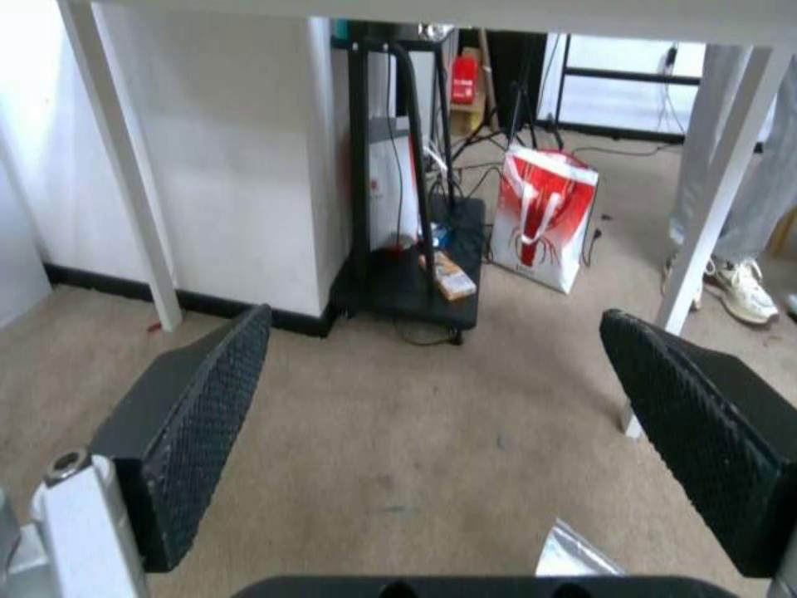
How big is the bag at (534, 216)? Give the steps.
True span ≈ 27.8 cm
Edges: (498, 208), (586, 228)
Span in the image = sqrt((586 - 498)^2 + (228 - 208)^2) = 90 px
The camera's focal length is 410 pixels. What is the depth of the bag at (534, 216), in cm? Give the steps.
Depth = focal length * true span / span in the image = 410 * 27.8 / 90 = 126.6 cm
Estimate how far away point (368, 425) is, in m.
0.92
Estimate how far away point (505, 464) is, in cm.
86.4
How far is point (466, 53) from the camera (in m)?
2.55
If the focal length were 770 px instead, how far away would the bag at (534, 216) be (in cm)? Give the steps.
Depth = focal length * true span / span in the image = 770 * 27.8 / 90 = 237.8 cm
